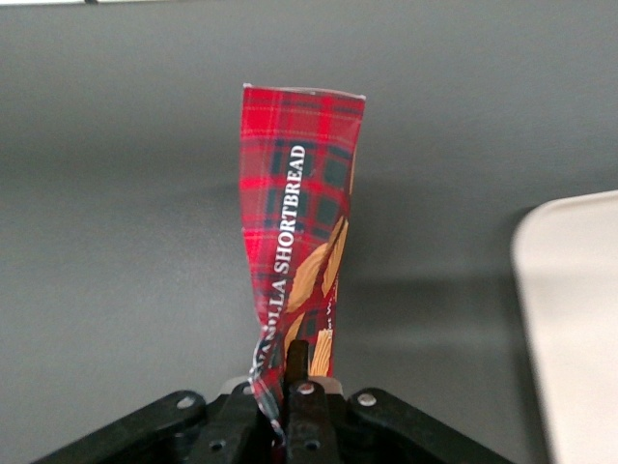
which is nearer, the box at x=300, y=222 or pixel x=178, y=60
Reply in plain English.
=> Looking at the box at x=300, y=222 and pixel x=178, y=60, what sits nearer the lens is the box at x=300, y=222.
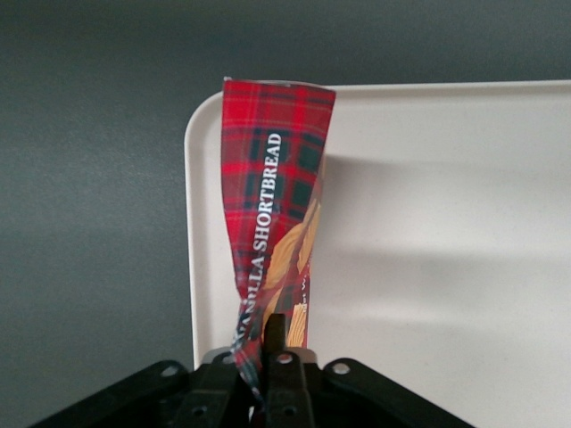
which is nearer, pixel x=526, y=47 or the box at x=277, y=205
Reply in plain English.
=> Looking at pixel x=526, y=47 and the box at x=277, y=205, what sits nearer the lens is the box at x=277, y=205.
